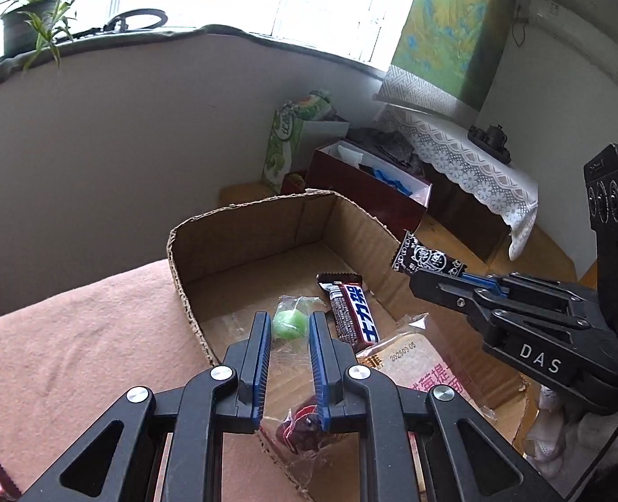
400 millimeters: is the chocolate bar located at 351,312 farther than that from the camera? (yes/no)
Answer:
no
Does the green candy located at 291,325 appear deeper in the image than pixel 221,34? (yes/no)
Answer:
no
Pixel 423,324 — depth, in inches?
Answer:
7.4 inches
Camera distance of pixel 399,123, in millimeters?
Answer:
972 millimeters
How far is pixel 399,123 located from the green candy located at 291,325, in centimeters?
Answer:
107.4 centimeters
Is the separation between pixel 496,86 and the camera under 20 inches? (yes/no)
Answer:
no
